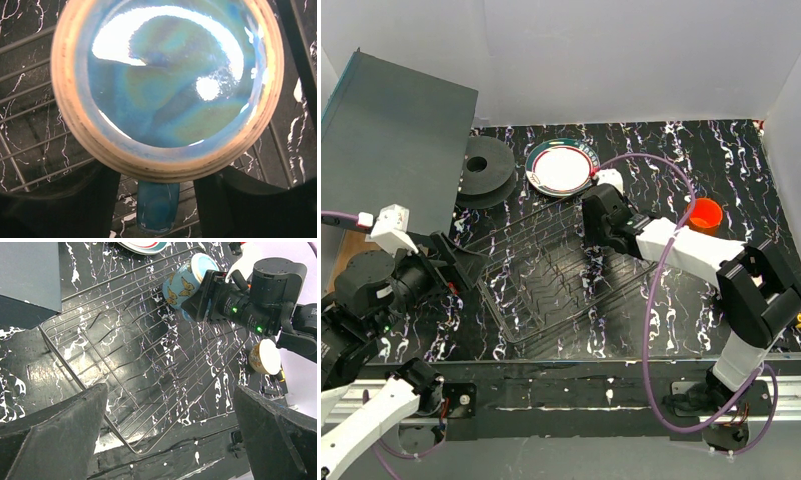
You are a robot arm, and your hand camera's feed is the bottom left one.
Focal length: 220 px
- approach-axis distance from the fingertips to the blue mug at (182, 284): 34 centimetres
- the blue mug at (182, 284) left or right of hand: right
